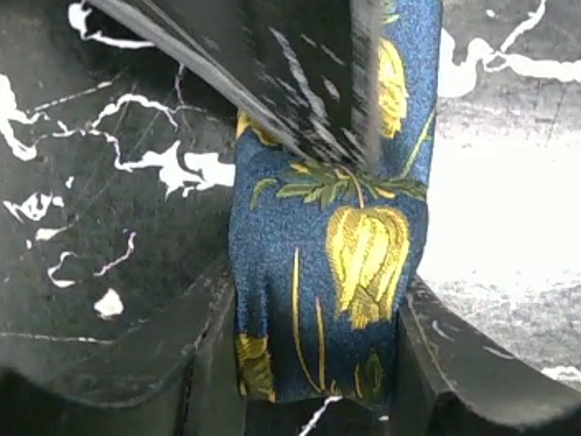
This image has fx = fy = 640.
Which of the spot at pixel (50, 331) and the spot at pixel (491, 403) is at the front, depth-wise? The spot at pixel (491, 403).
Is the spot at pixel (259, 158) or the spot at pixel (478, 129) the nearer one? The spot at pixel (259, 158).
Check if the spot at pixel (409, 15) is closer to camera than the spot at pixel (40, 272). Yep.
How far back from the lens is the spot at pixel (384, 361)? 4.6 in.
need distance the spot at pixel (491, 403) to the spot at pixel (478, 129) 4.0 in.
